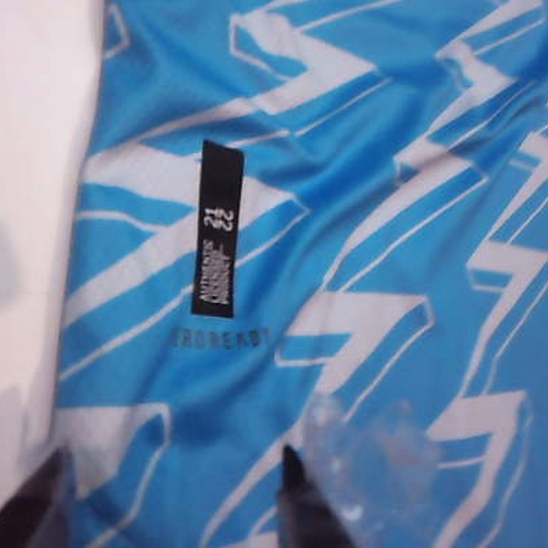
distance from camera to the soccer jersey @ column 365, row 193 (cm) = 24.5
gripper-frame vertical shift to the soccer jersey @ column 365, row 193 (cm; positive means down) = 3.1
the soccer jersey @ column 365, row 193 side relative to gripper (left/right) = right
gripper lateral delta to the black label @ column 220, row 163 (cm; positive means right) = 0.3
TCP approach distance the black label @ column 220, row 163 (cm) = 11.8
